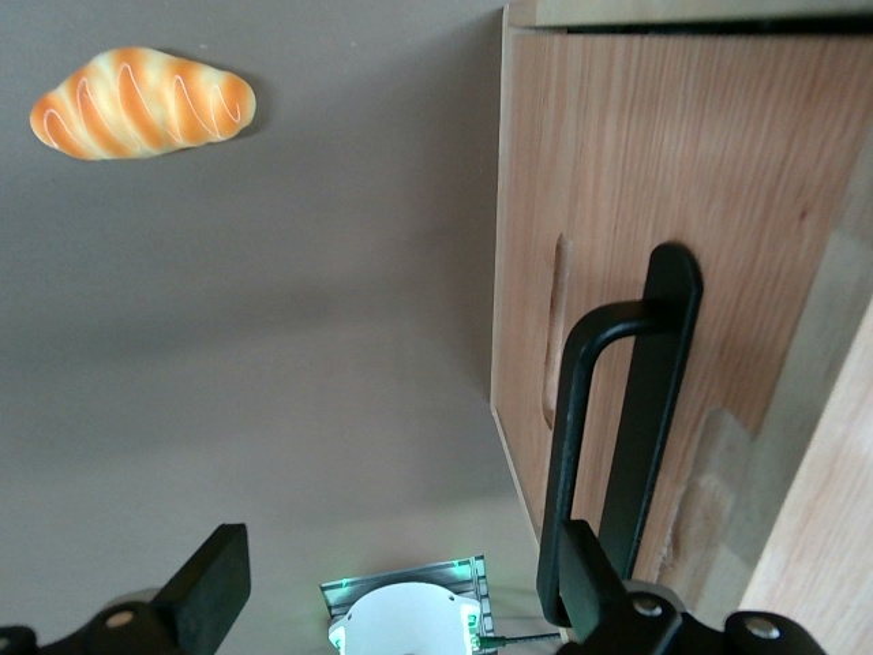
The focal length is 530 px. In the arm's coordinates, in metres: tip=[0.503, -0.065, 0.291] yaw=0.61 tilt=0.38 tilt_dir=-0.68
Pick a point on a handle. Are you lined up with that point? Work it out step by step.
Handle: at (662, 319)
Spot straight below the gripper: (380, 215)
Gap right in the picture: about 0.087 m
Gap up in the picture: about 0.046 m (measured in the arm's xy plane; from this camera angle, the point appears below the landing spot)
Picture right, in the arm's axes = (cos(yaw), sin(yaw)) = (cos(0.61), sin(0.61)) = (0.820, 0.573)
Picture up, in the arm's axes = (-sin(yaw), cos(yaw)) = (-0.573, 0.820)
Move = gap right * picture right + gap up * picture up = 0.087 * (0.820, 0.573) + 0.046 * (-0.573, 0.820) = (0.045, 0.088) m
New position = tip + move = (0.503, -0.065) + (0.045, 0.088) = (0.548, 0.023) m
Distance to move = sqrt(0.045^2 + 0.088^2) = 0.099 m
Lined up (within 0.02 m)? 0.099 >= 0.02, so no
